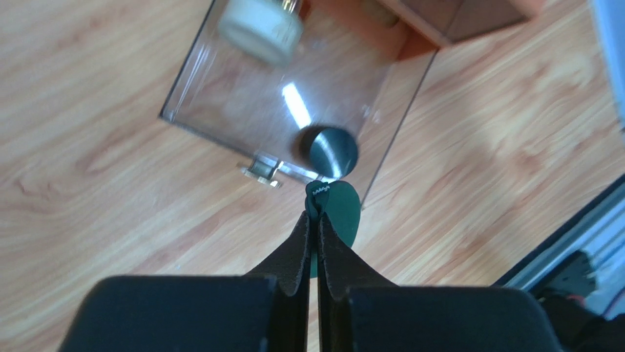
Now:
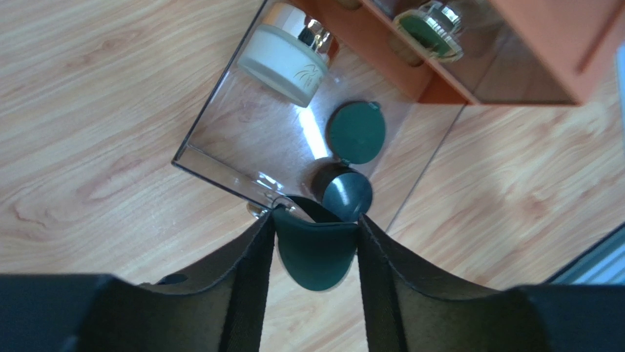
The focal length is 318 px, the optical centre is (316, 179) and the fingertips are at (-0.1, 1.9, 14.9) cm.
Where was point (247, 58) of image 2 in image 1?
[227, 19]
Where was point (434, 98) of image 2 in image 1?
[410, 53]
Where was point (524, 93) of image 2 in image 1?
[486, 22]
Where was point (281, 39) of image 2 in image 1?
[256, 0]
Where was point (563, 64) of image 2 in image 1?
out of view
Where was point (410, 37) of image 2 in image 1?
out of view
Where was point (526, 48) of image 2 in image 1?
out of view
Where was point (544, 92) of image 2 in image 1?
[503, 15]
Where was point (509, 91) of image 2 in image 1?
[474, 23]
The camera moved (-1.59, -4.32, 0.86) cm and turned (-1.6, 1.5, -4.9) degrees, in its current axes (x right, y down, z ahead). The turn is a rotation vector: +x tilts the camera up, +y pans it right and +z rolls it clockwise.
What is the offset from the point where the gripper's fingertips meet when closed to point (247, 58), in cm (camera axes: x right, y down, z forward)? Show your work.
Same point in image 1: (227, 19)
Lens distortion: small
Without the rotation = (227, 19) rotated by (1.6, -1.5, 4.9) degrees = (231, -1)
Disparity in y = -1 − 58 = -59 px
Pixels from centre = -1 − 179 = -180 px
Depth = (focal length × move down − pixels from centre × move ahead) / disparity = (318 × (-4.32) − (-180) × 0.86) / (-59) = (-1373.76 − (-154.8)) / (-59) = -1218.96 / (-59) = 20.7 cm
Right of the camera = (x − centre x) × depth / focal length = (247 − 316) × 20.7 / 318 = -4.5 cm
Down from the camera = (y − centre y) × depth / focal length = (58 − 179) × 20.7 / 318 = -7.9 cm
Offset = (right, down, depth) − fingertips = (-4.5, -7.9, 20.7) − (-0.1, 1.9, 14.9) = (-4.4, -9.8, 5.8) cm
Is that point where the fingertips would close? no
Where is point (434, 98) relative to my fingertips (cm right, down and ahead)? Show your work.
Same point in image 1: (410, 53)
Lens distortion: small
Without the rotation = (410, 53) rotated by (1.6, -1.5, 4.9) degrees = (413, 52)
Disparity in y = 52 − 98 = -46 px
Pixels from centre = 52 − 179 = -127 px
Depth = (focal length × move down − pixels from centre × move ahead) / disparity = (318 × (-4.32) − (-127) × 0.86) / (-46) = (-1373.76 − (-109.22)) / (-46) = -1264.54 / (-46) = 27.5 cm
Right of the camera = (x − centre x) × depth / focal length = (434 − 316) × 27.5 / 318 = 10.2 cm
Down from the camera = (y − centre y) × depth / focal length = (98 − 179) × 27.5 / 318 = -7.0 cm
Offset = (right, down, depth) − fingertips = (10.2, -7.0, 27.5) − (-0.1, 1.9, 14.9) = (10.3, -8.9, 12.6) cm
Is that point where the fingertips would close? no
